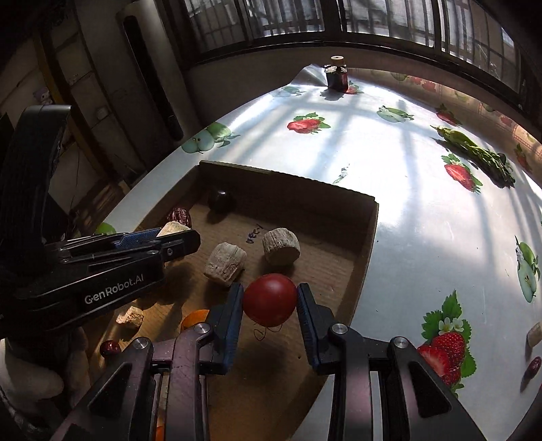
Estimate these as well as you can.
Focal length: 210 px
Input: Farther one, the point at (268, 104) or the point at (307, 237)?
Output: That's the point at (268, 104).
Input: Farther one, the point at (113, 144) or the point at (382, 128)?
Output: That's the point at (113, 144).
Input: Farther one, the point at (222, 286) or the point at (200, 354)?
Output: That's the point at (222, 286).
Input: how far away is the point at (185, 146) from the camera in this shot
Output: Maybe 11.8 inches.
